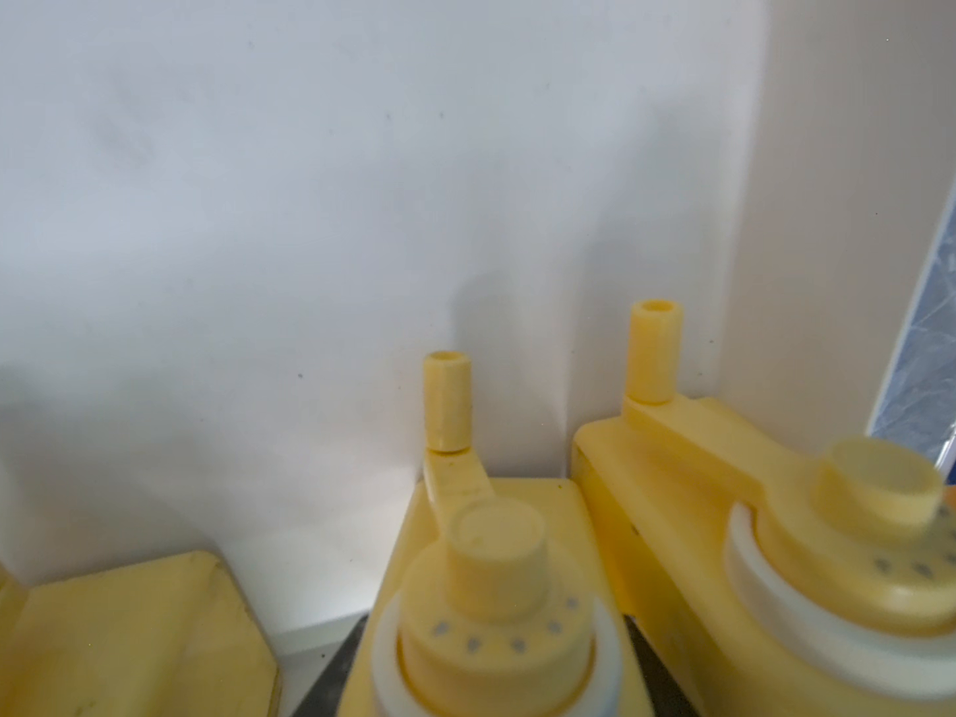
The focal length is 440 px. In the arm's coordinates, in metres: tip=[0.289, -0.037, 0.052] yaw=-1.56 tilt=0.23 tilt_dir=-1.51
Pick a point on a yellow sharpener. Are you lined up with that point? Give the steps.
Yellow sharpener: pixel (806, 586)
Going straight down, the gripper lands at: (467, 507)
Gap right in the picture ~ 0.042 m
Gap up in the picture ~ 0.033 m, after correcting for the viewing angle (in raw pixels, the point is below the landing spot)
Picture right, in the arm's axes = (cos(yaw), sin(yaw)) = (cos(-1.56), sin(-1.56)) = (0.011, -1.000)
Picture up, in the arm's axes = (-sin(yaw), cos(yaw)) = (1.000, 0.011)
Move = gap right * picture right + gap up * picture up = 0.042 * (0.011, -1.000) + 0.033 * (1.000, 0.011) = (0.033, -0.042) m
Goal = tip + move = (0.289, -0.037) + (0.033, -0.042) = (0.322, -0.079) m
Distance to move = sqrt(0.033**2 + (-0.042)**2) = 0.053 m
Lined up (within 0.02 m)? 0.053 >= 0.02, so no
